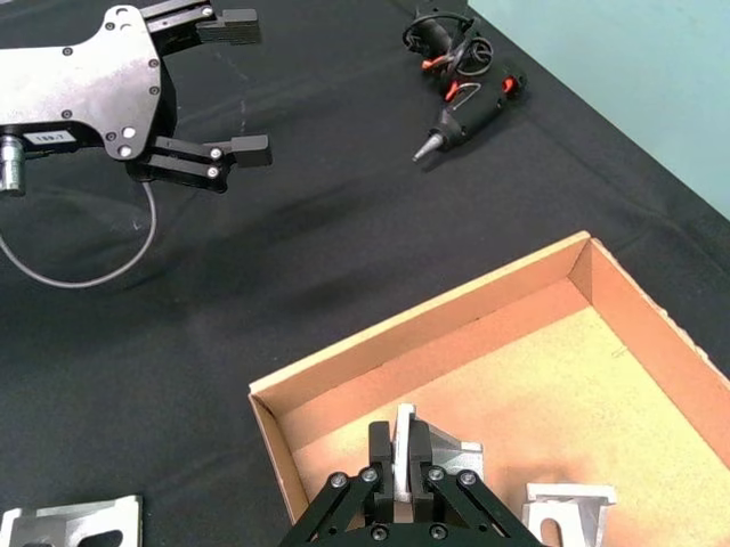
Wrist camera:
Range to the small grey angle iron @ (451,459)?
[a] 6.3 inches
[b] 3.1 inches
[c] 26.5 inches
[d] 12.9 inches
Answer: a
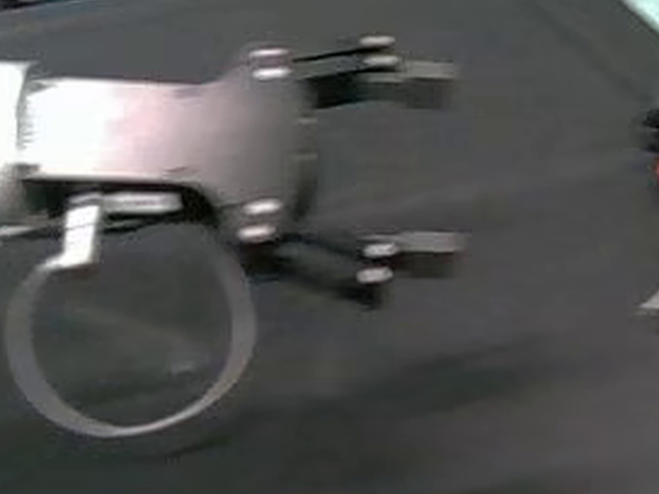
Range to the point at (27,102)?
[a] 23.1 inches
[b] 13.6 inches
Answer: b
